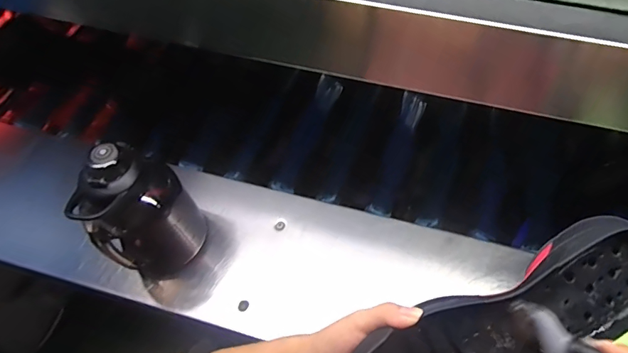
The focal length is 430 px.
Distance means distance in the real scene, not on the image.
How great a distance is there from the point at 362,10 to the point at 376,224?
1.178 feet

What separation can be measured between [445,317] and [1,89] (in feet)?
4.03

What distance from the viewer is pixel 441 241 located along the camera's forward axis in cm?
67.2

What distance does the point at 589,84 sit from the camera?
54.4 centimetres

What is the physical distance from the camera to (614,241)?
354 mm

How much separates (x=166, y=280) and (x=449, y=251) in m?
0.45

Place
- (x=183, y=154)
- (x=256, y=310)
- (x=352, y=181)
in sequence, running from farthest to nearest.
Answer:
(x=183, y=154) > (x=352, y=181) > (x=256, y=310)

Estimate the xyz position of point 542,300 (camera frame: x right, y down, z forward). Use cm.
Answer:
(20.4, 11.1, 35.6)

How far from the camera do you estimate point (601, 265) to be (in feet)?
1.17

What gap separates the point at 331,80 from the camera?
98.4cm

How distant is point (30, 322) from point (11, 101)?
60.1cm

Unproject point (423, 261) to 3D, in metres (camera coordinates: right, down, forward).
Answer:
(0.177, 0.135, 0.661)

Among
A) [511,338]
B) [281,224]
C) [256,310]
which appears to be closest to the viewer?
[511,338]

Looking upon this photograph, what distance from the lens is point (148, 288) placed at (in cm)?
71.5

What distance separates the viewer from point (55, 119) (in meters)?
1.16

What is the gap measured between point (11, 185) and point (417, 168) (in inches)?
30.58

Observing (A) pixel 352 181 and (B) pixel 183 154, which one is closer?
(A) pixel 352 181

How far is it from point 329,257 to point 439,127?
1.208 feet

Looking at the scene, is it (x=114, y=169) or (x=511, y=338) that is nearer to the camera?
(x=511, y=338)

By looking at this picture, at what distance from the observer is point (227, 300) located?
684 millimetres

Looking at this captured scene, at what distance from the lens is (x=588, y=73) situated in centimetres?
53.5

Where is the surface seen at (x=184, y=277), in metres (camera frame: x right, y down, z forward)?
(-0.199, 0.161, 0.722)

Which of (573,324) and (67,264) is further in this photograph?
(67,264)
